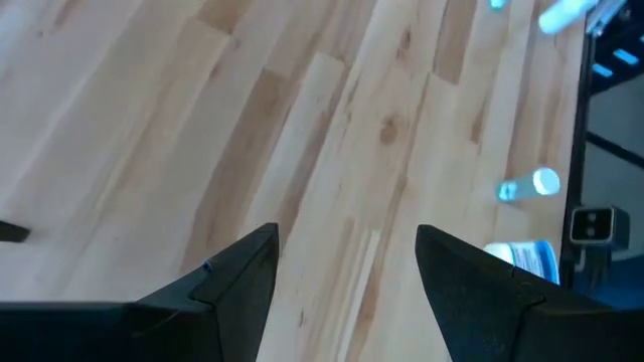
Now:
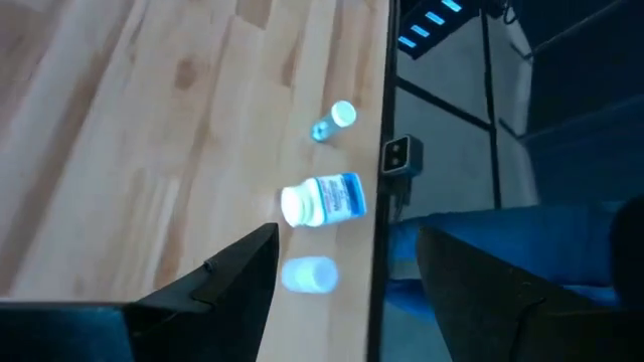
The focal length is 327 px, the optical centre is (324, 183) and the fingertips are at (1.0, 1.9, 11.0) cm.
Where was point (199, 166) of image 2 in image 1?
[396, 218]
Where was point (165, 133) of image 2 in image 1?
[370, 185]
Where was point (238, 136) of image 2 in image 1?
[431, 191]
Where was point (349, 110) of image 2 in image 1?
[553, 178]
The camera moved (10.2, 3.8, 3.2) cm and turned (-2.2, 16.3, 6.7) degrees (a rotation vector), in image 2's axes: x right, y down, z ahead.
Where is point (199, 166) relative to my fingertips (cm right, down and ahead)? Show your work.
Same point in image 1: (396, 218)
Lens distortion: small
Without the rotation = (396, 218) rotated by (2.2, -16.3, -6.7) degrees = (305, 202)
Shift in x = 305 - 199 = 106 px
Pixels from centre = 305 - 324 = -19 px
Depth = (focal length · move right - pixels from centre · move ahead) / shift = (327 · 10.2 - (-19) · 3.2) / 106 = (3335.4 - (-60.8)) / 106 = 3396.2 / 106 = 32.0 cm
Right of the camera = (x - centre x) · depth / focal length = (199 - 324) · 32.0 / 327 = -12.2 cm
Down from the camera = (y - centre y) · depth / focal length = (166 - 183) · 32.0 / 327 = -1.7 cm
From the fingertips = (right, down, depth) - fingertips = (-12.2, -1.7, 32.0) - (1.0, 1.9, 11.0) = (-13.2, -3.6, 21.0) cm
If I closed now, would that point be between the fingertips? no
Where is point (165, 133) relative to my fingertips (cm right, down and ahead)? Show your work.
Same point in image 1: (370, 185)
Lens distortion: small
Without the rotation = (370, 185) rotated by (2.2, -16.3, -6.7) degrees = (276, 172)
Shift in x = 276 - 165 = 111 px
Pixels from centre = 276 - 324 = -48 px
Depth = (focal length · move right - pixels from centre · move ahead) / shift = (327 · 10.2 - (-48) · 3.2) / 111 = (3335.4 - (-153.6)) / 111 = 3489 / 111 = 31.4 cm
Right of the camera ≈ -15.4 cm
Down from the camera ≈ -4.9 cm
From the fingertips = (right, down, depth) - fingertips = (-15.4, -4.9, 31.4) - (1.0, 1.9, 11.0) = (-16.4, -6.8, 20.4) cm
If I closed now, would that point be between the fingertips? no
